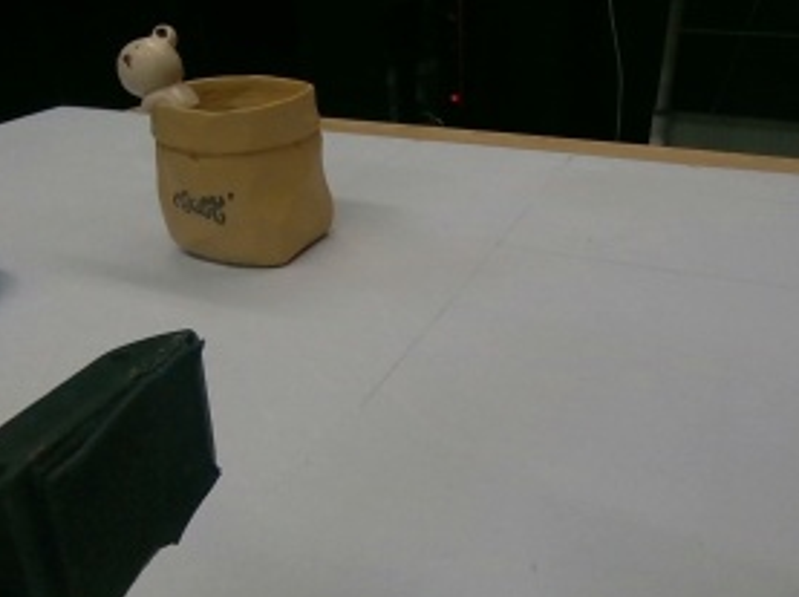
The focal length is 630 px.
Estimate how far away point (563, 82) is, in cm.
167.4
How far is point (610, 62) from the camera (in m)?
1.608
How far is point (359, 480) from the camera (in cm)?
19.1
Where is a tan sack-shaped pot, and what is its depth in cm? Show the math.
Pixel: (246, 200)
Edges: (160, 180), (321, 163)
Apparent size = √((321 - 160)² + (180 - 163)²) = 162 px
Real size ≈ 7.6 cm
Distance from the camera = focal length · real size / apparent size = 630 · 7.6 / 162 = 29.6 cm
